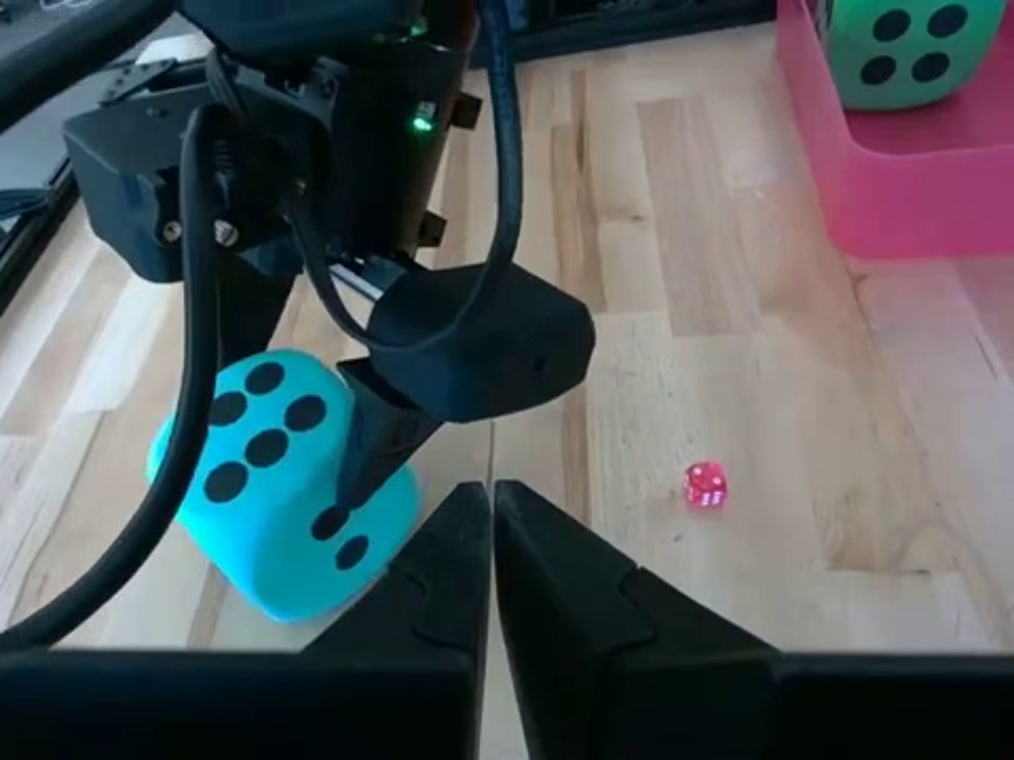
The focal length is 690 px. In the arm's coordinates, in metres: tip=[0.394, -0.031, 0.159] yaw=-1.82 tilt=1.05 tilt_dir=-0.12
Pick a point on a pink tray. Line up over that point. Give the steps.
Pink tray: pixel (955, 178)
Going straight down, the gripper lands at: (566, 747)
Error right in the image ≈ 0.199 m
Error up in the image ≈ 0.204 m
Image right, in the arm's axes = (cos(yaw), sin(yaw)) = (cos(-1.82), sin(-1.82)) = (-0.247, -0.969)
Image up, in the arm's axes = (-sin(yaw), cos(yaw)) = (0.969, -0.247)
Move = error right × image right + error up × image up = 0.199 × (-0.247, -0.969) + 0.204 × (0.969, -0.247) = (0.149, -0.243) m
Target = tip + move = (0.394, -0.031) + (0.149, -0.243) = (0.543, -0.274) m
Length of the move = √(0.149² + (-0.243)²) = 0.285 m
Lined up to begin with (within 0.02 m)? 0.285 ≥ 0.02, so no
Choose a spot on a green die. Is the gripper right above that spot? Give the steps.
Green die: pixel (903, 45)
Going straight down, the gripper lands at: (566, 747)
Error right in the image ≈ 0.230 m
Error up in the image ≈ 0.331 m
Image right, in the arm's axes = (cos(yaw), sin(yaw)) = (cos(-1.82), sin(-1.82)) = (-0.247, -0.969)
Image up, in the arm's axes = (-sin(yaw), cos(yaw)) = (0.969, -0.247)
Move = error right × image right + error up × image up = 0.230 × (-0.247, -0.969) + 0.331 × (0.969, -0.247) = (0.264, -0.305) m
Target = tip + move = (0.394, -0.031) + (0.264, -0.305) = (0.658, -0.336) m
Length of the move = √(0.264² + (-0.305)²) = 0.403 m
Lined up (within 0.02 m)? 0.403 ≥ 0.02, so no
